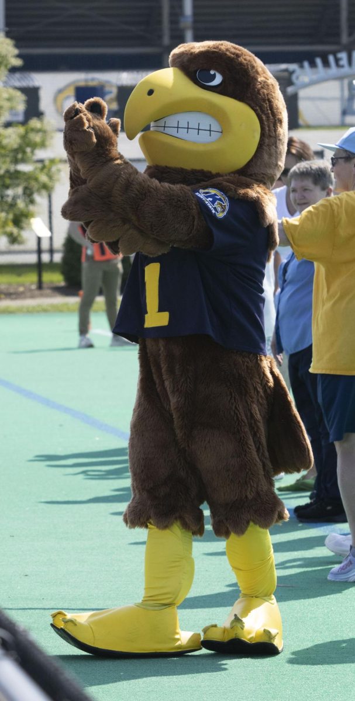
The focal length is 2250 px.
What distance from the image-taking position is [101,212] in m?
7.10

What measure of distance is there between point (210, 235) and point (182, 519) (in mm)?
953

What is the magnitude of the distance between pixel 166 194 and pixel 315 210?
112 cm

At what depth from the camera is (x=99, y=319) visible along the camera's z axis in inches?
1409

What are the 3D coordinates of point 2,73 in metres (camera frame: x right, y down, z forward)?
(-3.93, -6.23, 50.59)

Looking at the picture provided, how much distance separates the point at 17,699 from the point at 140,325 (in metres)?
4.86

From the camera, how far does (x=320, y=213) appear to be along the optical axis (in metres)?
8.13

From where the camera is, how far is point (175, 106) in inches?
305

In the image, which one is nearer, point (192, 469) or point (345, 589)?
point (192, 469)

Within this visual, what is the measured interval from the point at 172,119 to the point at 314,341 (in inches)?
63.1

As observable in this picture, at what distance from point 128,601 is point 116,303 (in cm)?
1834

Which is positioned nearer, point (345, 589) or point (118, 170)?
point (118, 170)

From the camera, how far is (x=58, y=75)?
72500mm

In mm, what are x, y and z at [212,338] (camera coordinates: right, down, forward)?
(116, -40, 7441)

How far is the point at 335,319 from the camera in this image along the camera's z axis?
8.80 metres

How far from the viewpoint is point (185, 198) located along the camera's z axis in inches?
283

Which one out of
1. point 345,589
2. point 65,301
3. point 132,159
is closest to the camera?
point 345,589

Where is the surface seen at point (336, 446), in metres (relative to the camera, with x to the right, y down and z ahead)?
(0.63, 0.38, 8.97)

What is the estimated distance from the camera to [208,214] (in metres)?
7.21

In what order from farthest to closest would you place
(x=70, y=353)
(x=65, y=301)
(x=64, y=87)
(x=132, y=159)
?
(x=64, y=87), (x=132, y=159), (x=65, y=301), (x=70, y=353)

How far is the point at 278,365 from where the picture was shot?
1336 centimetres

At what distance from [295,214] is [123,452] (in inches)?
99.5

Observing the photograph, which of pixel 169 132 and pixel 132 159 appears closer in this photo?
pixel 169 132
